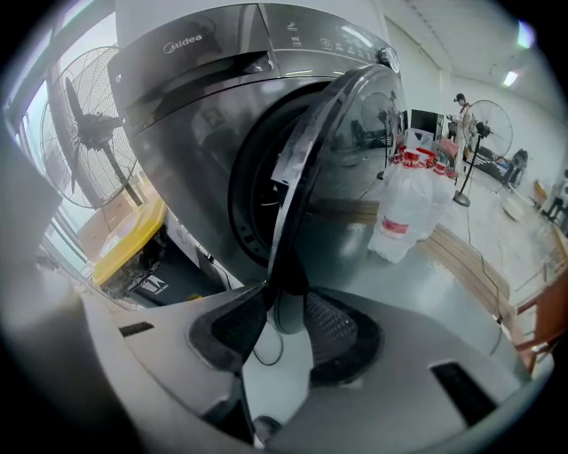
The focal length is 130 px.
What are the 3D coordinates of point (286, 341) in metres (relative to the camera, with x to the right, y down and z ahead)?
(0.000, 0.509, 0.460)

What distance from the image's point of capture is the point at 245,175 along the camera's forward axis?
19.1cm

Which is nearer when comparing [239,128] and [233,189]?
[239,128]

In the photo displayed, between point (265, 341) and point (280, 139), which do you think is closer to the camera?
point (280, 139)

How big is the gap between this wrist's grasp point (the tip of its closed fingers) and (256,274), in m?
0.255

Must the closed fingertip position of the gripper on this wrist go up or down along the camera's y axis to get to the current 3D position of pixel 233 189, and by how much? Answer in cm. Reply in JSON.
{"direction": "up", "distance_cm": 10.3}

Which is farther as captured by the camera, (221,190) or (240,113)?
(221,190)

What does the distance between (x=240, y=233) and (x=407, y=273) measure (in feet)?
2.666

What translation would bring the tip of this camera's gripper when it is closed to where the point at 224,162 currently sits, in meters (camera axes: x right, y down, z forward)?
(-0.077, -0.133, 0.058)

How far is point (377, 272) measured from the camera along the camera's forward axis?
589 mm

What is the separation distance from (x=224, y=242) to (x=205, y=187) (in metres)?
0.111

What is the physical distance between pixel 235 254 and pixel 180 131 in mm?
231

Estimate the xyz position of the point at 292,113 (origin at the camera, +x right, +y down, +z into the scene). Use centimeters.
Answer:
(0.9, -15.7, 16.3)

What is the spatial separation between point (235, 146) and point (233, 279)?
761 millimetres

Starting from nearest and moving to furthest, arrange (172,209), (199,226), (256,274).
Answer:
(172,209) < (199,226) < (256,274)

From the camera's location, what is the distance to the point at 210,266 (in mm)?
695

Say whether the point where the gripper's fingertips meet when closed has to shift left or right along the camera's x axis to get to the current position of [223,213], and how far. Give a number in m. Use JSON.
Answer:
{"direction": "left", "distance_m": 0.095}

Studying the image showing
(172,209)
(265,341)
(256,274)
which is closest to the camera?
(172,209)

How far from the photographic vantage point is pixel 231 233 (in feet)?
0.770

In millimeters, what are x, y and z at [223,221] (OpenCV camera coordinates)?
(-106, -1, 215)

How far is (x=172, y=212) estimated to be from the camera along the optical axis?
0.173 meters

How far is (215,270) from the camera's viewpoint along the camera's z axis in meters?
0.723

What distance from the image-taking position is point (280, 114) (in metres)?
0.158

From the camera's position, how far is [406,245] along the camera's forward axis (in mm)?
537

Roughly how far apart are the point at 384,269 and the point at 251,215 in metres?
0.720

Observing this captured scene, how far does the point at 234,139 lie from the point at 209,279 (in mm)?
656

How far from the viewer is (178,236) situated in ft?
1.544
